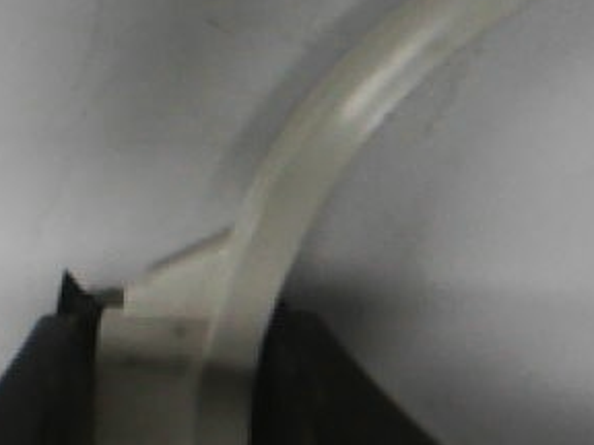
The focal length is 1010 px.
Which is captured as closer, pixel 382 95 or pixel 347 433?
pixel 347 433

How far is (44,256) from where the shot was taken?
12.3 centimetres

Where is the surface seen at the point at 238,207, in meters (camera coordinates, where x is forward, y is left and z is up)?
(0.124, 0.007, 0.002)

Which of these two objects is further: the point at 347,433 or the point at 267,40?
the point at 267,40

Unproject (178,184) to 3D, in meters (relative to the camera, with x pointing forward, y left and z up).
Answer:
(0.123, 0.014, 0.005)

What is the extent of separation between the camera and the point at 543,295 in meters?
0.129

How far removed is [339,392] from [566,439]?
4.3 centimetres

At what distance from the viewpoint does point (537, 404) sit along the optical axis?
0.131 metres

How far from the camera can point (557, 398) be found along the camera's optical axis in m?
0.131

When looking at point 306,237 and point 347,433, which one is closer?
point 347,433

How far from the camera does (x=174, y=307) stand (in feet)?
0.395

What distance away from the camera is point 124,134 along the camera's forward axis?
12.1cm

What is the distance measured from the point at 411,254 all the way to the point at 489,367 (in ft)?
0.056

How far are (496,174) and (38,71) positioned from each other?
0.057 meters

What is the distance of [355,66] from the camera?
0.115 m

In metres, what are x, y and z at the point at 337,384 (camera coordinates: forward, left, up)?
(0.103, -0.004, -0.016)

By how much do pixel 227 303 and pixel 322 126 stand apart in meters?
0.023

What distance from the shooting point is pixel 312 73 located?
122mm

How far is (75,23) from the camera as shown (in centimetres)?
11.9
